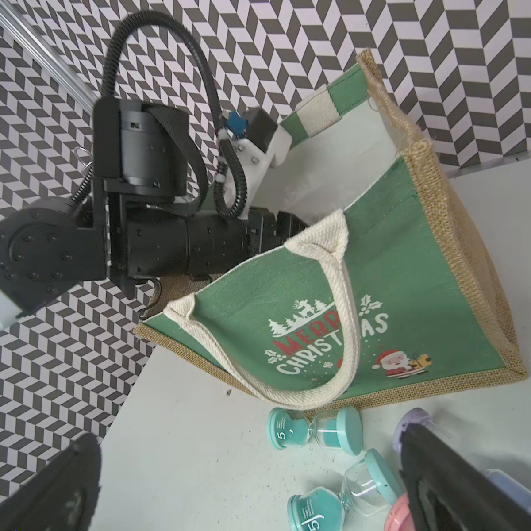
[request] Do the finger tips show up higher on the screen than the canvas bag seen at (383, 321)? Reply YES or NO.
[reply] NO.
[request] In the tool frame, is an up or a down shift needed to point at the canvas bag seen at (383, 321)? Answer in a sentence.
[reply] For pointing at the canvas bag seen at (383, 321), the required vertical shift in the gripper frame is down.
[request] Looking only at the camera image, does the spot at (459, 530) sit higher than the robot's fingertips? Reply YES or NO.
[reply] NO.
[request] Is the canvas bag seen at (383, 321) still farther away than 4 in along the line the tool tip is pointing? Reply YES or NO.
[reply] YES
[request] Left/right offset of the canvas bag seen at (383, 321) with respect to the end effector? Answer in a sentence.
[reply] The lateral offset of the canvas bag seen at (383, 321) from the gripper fingertips is 4.8 in right.
